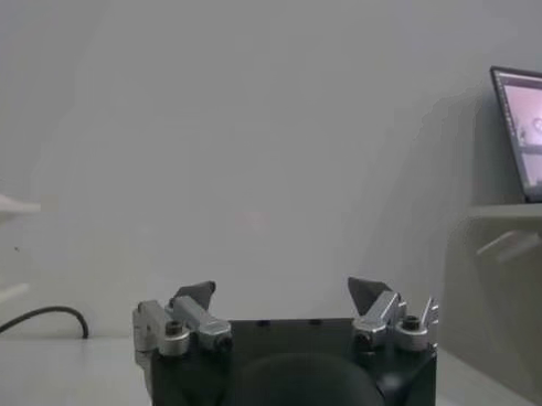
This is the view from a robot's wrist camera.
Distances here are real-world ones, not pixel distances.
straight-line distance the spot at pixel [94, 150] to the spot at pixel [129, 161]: 2 inches.
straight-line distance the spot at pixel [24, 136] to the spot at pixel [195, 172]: 10 inches.
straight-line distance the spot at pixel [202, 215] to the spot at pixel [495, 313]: 22 inches.
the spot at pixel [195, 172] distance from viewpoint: 23 inches.
